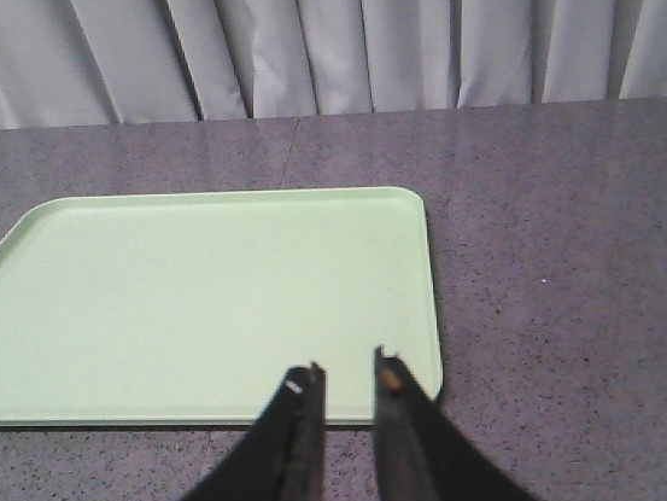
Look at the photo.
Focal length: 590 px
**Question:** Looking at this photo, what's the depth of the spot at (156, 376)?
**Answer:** About 39.6 cm

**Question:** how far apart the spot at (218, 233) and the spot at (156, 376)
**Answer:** About 15.7 cm

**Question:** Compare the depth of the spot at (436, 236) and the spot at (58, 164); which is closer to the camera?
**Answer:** The spot at (436, 236)

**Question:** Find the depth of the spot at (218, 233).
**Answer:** About 51.7 cm

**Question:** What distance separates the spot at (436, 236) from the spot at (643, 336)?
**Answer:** About 17.5 cm

